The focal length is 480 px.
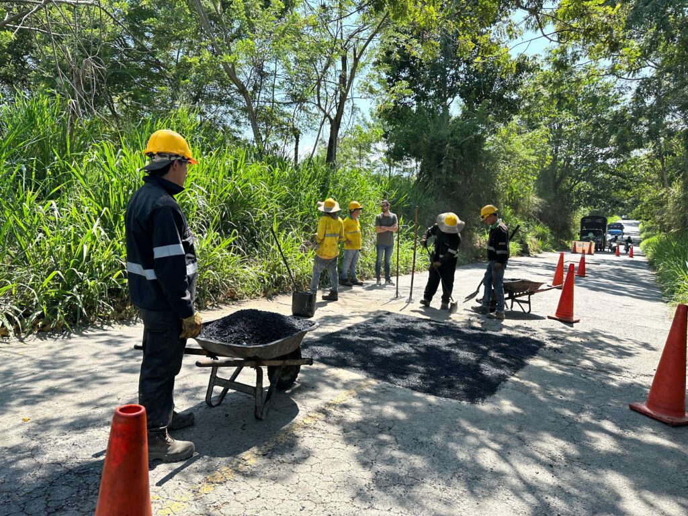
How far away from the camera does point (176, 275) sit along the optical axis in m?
3.01

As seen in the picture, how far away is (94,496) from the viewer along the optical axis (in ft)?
8.92

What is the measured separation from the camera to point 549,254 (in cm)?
2689

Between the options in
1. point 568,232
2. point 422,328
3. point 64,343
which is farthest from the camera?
point 568,232

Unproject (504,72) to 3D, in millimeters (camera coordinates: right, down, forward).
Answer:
(3981, -4615, 11969)

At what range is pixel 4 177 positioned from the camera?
6926mm

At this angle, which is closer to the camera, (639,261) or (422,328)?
(422,328)

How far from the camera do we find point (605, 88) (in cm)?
1883

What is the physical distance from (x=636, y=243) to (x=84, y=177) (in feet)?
158

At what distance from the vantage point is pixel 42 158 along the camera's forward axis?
7891mm

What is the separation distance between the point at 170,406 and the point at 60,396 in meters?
1.57

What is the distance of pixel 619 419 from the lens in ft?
14.0

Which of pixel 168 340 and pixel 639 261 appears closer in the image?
pixel 168 340

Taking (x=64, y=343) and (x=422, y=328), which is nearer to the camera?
(x=64, y=343)

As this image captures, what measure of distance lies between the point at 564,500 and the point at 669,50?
1535cm

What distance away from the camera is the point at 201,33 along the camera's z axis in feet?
51.2

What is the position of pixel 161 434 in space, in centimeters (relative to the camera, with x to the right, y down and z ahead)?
(-119, 115, 314)

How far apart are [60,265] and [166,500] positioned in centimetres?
448

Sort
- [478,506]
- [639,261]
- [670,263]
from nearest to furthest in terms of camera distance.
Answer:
[478,506] → [670,263] → [639,261]

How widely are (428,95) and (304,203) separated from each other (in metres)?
16.1

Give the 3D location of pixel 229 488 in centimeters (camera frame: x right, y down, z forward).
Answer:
(-68, 138, 287)

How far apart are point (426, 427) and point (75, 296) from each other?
184 inches

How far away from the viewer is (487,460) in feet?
11.2
